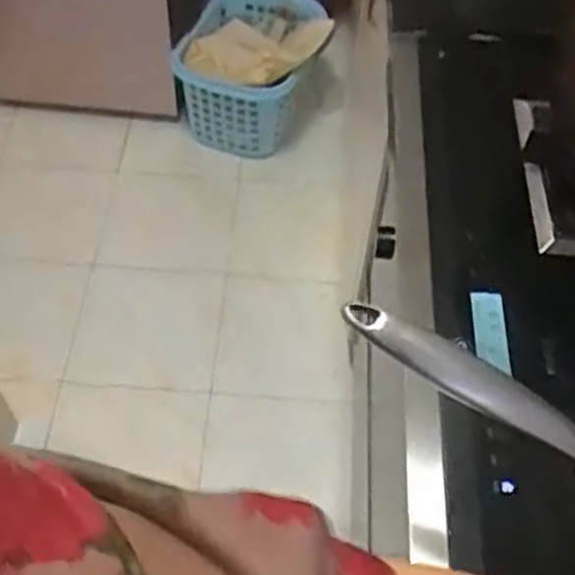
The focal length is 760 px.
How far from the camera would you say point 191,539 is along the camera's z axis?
0.797 feet

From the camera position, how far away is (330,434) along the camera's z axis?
150.0 cm

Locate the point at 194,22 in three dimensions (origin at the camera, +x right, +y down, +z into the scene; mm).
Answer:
(-214, -613, 1777)

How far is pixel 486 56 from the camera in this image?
4.050ft

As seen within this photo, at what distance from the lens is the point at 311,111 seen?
5.799ft

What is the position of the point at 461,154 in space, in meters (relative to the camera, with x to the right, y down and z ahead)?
(0.320, -0.245, 1.413)

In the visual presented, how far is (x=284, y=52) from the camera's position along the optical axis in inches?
65.83

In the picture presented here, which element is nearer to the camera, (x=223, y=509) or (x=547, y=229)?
(x=223, y=509)

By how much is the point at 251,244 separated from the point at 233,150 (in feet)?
0.88

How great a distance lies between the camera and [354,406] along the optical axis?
1445 mm

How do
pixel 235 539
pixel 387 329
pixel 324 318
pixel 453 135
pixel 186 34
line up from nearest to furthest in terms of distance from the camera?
pixel 235 539 → pixel 387 329 → pixel 453 135 → pixel 324 318 → pixel 186 34

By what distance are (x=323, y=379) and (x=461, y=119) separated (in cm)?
55.5

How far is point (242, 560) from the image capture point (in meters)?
0.24

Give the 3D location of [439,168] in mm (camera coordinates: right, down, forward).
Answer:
(288, -226, 1449)

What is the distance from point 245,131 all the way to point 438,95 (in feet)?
1.95

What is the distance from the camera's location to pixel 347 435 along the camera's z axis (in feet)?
4.77

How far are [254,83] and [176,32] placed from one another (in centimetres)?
23.4

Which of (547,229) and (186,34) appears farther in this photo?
(186,34)

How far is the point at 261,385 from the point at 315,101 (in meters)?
0.66

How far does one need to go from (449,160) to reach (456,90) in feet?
0.57

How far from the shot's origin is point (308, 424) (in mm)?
1520

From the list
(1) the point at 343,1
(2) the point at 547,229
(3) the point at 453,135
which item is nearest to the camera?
(2) the point at 547,229

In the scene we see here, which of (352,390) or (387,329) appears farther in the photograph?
(352,390)
